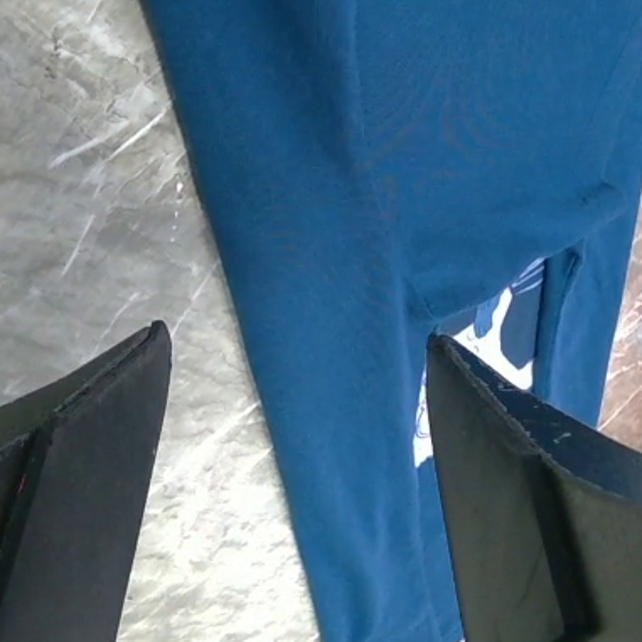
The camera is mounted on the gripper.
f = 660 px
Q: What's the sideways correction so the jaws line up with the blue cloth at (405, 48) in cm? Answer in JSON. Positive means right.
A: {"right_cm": 3.2}
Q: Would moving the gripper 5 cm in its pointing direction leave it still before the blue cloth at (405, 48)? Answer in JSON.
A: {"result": true}
